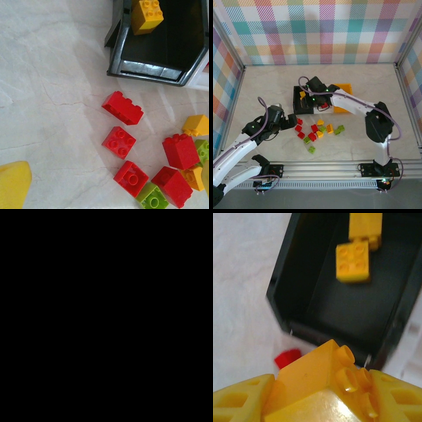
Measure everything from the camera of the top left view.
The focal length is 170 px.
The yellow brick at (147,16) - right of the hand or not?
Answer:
Yep
